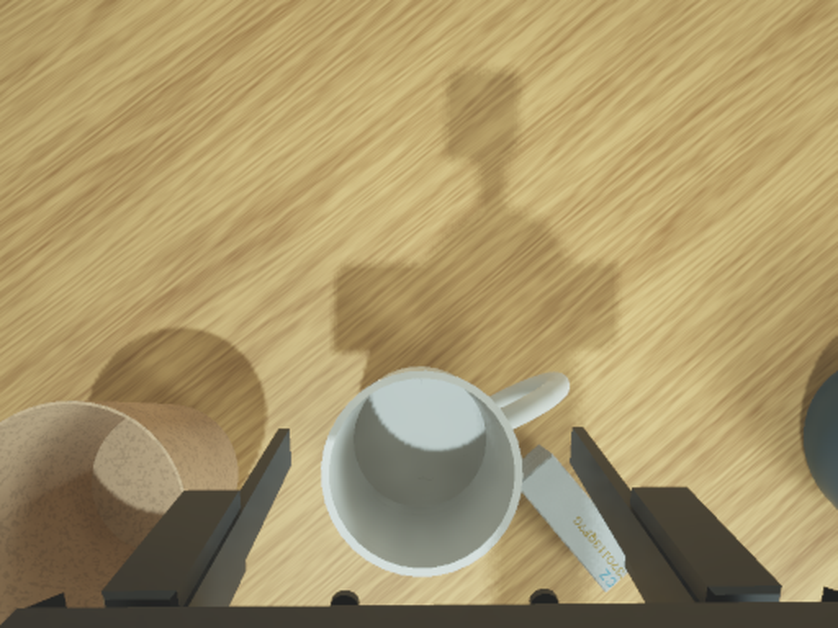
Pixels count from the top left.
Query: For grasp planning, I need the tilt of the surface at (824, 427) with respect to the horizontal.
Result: about 81°
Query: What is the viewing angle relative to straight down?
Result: about 5°
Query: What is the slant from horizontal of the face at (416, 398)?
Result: about 0°
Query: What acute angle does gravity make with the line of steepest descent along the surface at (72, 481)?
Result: about 7°
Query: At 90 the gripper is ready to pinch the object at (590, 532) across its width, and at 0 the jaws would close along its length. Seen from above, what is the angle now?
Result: about 51°
